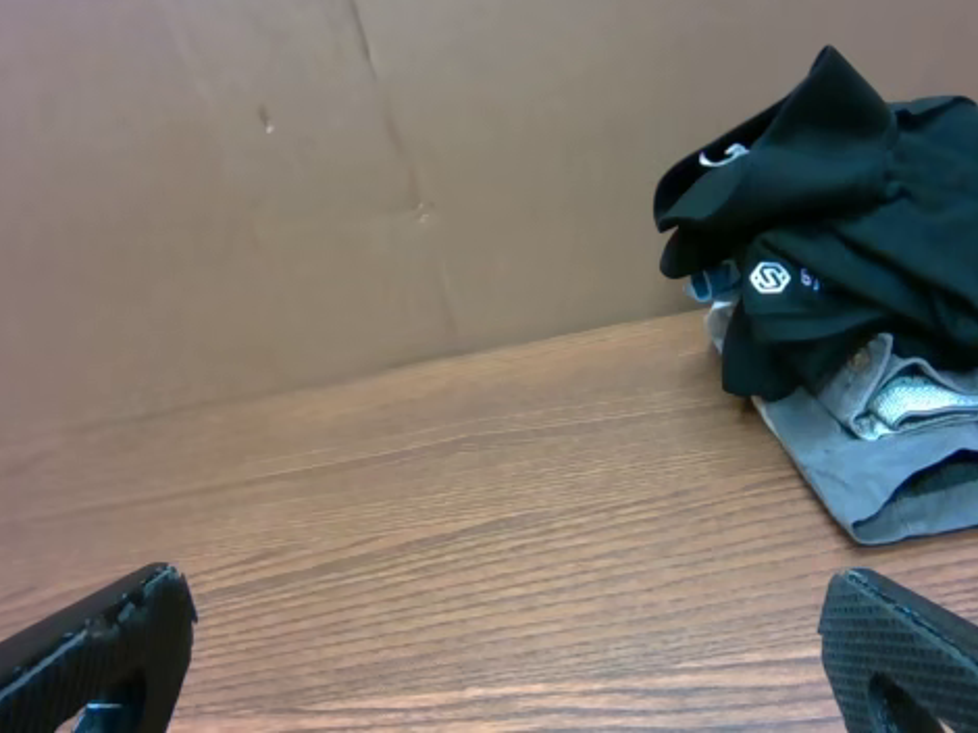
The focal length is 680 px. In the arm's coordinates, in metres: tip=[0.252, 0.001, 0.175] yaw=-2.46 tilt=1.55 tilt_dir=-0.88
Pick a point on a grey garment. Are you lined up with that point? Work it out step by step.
Grey garment: pixel (931, 482)
Where the gripper would land, going straight down: below the image
Error right in the image ~ 0.172 m
Error up in the image ~ 0.199 m
Image right, in the arm's axes = (cos(yaw), sin(yaw)) = (cos(-2.46), sin(-2.46)) = (-0.777, -0.630)
Image up, in the arm's axes = (-sin(yaw), cos(yaw)) = (0.630, -0.777)
Move = error right * image right + error up * image up = 0.172 * (-0.777, -0.630) + 0.199 * (0.630, -0.777) = (-0.008, -0.263) m
New position = tip + move = (0.252, 0.001) + (-0.008, -0.263) = (0.244, -0.262) m
Length of the move = sqrt((-0.008)**2 + (-0.263)**2) = 0.263 m
Lined up (within 0.02 m)? 0.263 >= 0.02, so no
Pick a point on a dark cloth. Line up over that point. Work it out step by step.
Dark cloth: pixel (912, 211)
Where the gripper would land, going straight down: below the image
Error right in the image ~ 0.198 m
Error up in the image ~ 0.273 m
Image right, in the arm's axes = (cos(yaw), sin(yaw)) = (cos(-2.46), sin(-2.46)) = (-0.777, -0.630)
Image up, in the arm's axes = (-sin(yaw), cos(yaw)) = (0.630, -0.777)
Move = error right * image right + error up * image up = 0.198 * (-0.777, -0.630) + 0.273 * (0.630, -0.777) = (0.018, -0.337) m
New position = tip + move = (0.252, 0.001) + (0.018, -0.337) = (0.270, -0.336) m
Length of the move = sqrt(0.018**2 + (-0.337)**2) = 0.337 m
Lined up before moving (within 0.02 m)? 0.337 >= 0.02, so no
